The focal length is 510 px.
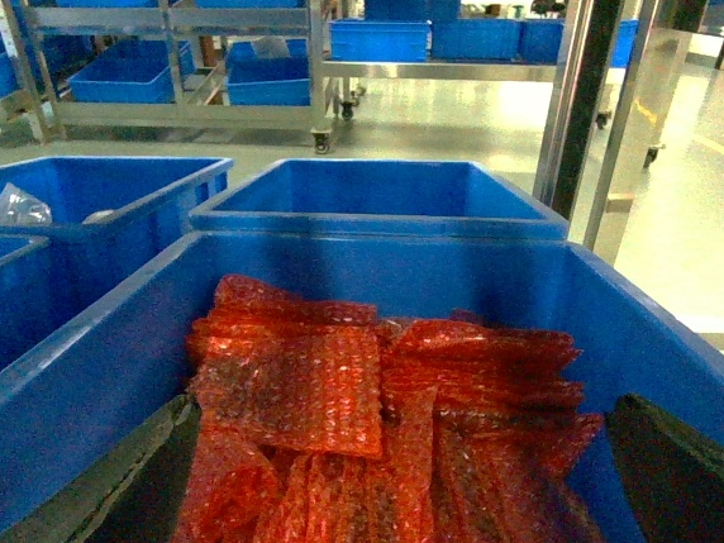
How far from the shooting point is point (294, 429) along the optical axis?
0.31 meters

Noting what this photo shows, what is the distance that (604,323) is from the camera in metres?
0.37

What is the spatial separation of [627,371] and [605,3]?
0.50 m

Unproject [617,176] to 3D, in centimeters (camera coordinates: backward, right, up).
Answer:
(-70.0, 34.6, 12.8)

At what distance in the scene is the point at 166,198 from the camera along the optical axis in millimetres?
644

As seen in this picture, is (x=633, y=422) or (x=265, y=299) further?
(x=265, y=299)

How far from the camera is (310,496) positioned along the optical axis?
0.872 feet

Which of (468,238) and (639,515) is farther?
(468,238)

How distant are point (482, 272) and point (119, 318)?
311 mm

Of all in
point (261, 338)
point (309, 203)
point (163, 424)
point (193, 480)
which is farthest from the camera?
point (309, 203)

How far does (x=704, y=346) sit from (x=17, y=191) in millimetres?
842

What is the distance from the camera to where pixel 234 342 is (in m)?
0.40

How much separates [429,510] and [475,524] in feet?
0.10

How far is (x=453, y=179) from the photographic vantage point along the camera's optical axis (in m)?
0.91

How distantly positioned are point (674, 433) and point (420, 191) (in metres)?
0.85

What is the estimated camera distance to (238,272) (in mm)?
474

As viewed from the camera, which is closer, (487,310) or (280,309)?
(280,309)

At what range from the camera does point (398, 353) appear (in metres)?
0.39

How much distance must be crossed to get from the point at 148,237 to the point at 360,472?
0.44m

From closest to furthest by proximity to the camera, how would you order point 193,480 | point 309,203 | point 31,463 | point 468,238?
point 31,463, point 193,480, point 468,238, point 309,203

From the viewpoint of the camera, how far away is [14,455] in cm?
21.4

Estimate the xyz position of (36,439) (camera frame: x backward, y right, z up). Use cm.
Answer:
(-22.7, -14.9, -7.7)

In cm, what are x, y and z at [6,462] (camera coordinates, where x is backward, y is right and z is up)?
(-20.9, -15.1, -8.1)
